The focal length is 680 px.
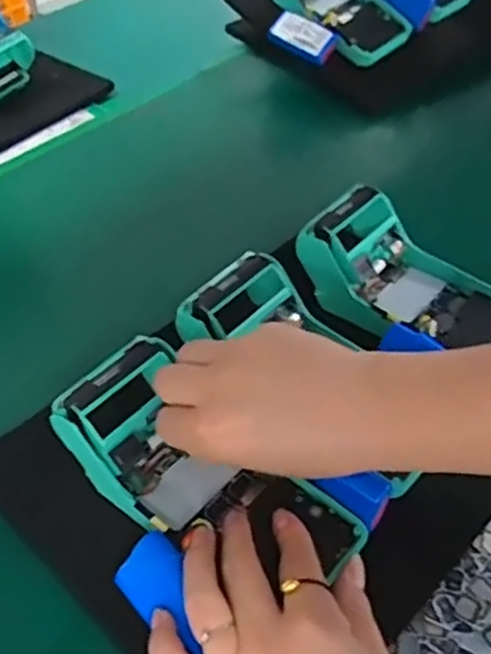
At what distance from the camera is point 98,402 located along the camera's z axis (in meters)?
0.360

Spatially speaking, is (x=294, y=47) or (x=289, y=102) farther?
(x=289, y=102)

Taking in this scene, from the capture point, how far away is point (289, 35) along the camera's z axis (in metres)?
0.731

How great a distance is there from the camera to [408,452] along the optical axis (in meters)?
0.307

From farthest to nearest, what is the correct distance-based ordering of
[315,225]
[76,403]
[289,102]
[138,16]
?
1. [138,16]
2. [289,102]
3. [315,225]
4. [76,403]

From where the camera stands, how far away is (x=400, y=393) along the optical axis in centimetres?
30.9

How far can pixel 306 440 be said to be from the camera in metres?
0.315

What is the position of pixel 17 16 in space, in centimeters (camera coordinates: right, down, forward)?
(-71.3, -96.6, 217.2)

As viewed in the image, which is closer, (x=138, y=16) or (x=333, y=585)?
(x=333, y=585)

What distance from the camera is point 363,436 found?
0.310 meters

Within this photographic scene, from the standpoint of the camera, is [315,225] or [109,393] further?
[315,225]

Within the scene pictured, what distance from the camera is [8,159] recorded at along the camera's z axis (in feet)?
2.303

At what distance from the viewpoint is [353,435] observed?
31.1 cm

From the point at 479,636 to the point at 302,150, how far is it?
2.215 ft

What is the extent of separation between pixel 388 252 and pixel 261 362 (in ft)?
0.684

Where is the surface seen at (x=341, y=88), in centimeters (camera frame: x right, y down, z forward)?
(10.3, -25.4, 74.5)

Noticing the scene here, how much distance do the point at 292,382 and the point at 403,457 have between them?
0.061 metres

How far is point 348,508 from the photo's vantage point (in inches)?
14.23

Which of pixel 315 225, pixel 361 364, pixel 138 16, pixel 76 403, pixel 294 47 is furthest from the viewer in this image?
pixel 138 16

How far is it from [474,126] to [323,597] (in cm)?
66.1

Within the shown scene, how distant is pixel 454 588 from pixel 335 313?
0.202 meters

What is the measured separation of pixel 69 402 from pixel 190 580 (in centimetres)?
11.5

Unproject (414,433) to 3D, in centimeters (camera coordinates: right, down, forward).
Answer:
(7.6, 4.8, 30.6)
